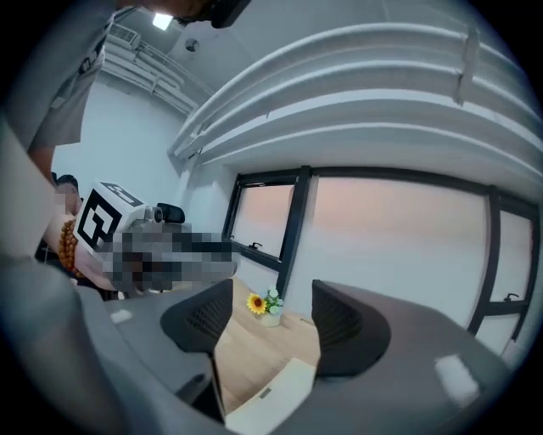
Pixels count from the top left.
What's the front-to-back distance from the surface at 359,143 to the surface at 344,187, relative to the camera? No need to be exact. Estimated 30 cm.
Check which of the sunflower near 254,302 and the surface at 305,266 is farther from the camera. The surface at 305,266 is further.
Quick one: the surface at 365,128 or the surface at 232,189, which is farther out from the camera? The surface at 232,189 is further away.
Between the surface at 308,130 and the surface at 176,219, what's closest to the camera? The surface at 308,130, it seems.
